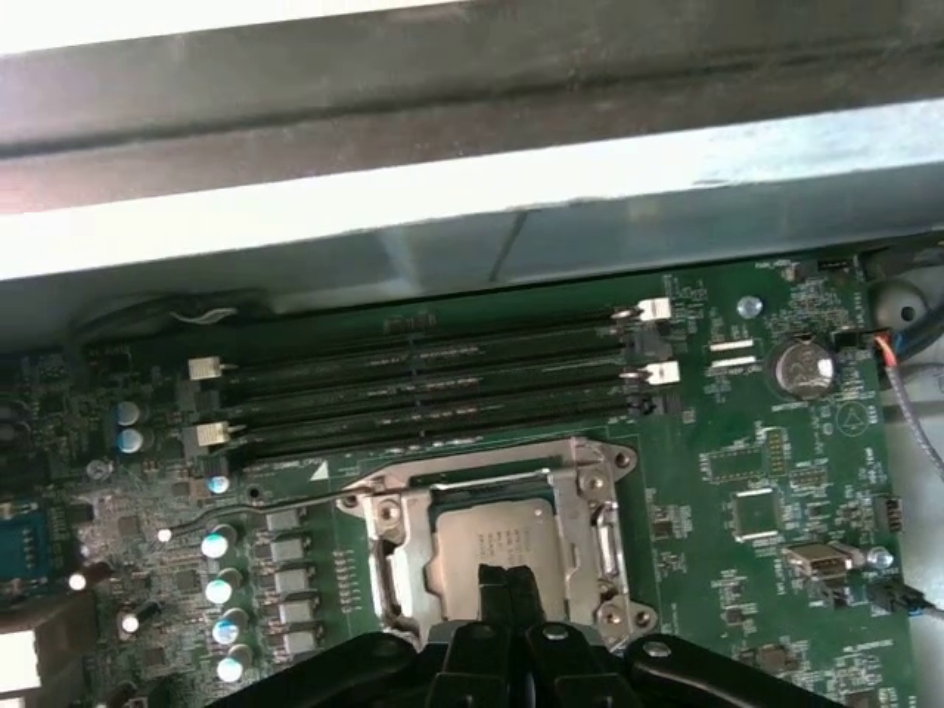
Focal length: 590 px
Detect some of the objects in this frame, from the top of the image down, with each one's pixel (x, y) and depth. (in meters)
1. black RAM slot: [421, 356]; 0.197 m
2. black RAM slot: [519, 378]; 0.198 m
3. cylindrical capacitor: [127, 413]; 0.188 m
4. cylindrical capacitor: [132, 440]; 0.188 m
5. green motherboard: [205, 480]; 0.196 m
6. metal CPU socket: [550, 508]; 0.193 m
7. black chip: [77, 514]; 0.194 m
8. black chip: [127, 525]; 0.194 m
9. cylindrical capacitor: [223, 537]; 0.189 m
10. cylindrical capacitor: [93, 574]; 0.188 m
11. black chip: [186, 580]; 0.195 m
12. cylindrical capacitor: [219, 590]; 0.188 m
13. black chip: [732, 615]; 0.204 m
14. cylindrical capacitor: [132, 621]; 0.184 m
15. cylindrical capacitor: [226, 632]; 0.188 m
16. black chip: [154, 657]; 0.195 m
17. black chip: [772, 658]; 0.204 m
18. cylindrical capacitor: [230, 668]; 0.188 m

